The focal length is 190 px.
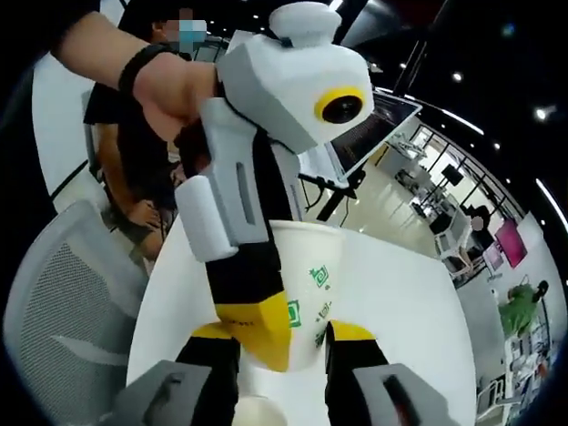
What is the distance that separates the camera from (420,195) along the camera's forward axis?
12.609ft

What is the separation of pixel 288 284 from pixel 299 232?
0.025 meters

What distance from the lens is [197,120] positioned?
0.074m

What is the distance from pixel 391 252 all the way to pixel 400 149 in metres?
4.445

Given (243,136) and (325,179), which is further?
(325,179)

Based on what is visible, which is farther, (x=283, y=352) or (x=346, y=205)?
(x=346, y=205)

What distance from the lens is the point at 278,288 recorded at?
0.080 metres

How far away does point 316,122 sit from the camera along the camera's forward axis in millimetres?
101

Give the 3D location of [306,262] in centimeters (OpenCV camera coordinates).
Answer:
(1.1, 2.4, 9.0)

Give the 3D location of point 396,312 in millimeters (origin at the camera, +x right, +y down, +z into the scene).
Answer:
(303, 258, 393)

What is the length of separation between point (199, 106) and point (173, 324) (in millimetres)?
288

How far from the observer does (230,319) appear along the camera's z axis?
76 mm

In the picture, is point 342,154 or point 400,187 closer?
point 342,154

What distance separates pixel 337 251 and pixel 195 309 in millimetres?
258

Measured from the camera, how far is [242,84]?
69 mm

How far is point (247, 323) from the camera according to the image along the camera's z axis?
0.073 m

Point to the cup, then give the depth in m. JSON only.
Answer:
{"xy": [314, 297], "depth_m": 0.088}

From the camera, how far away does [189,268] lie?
29.4 cm
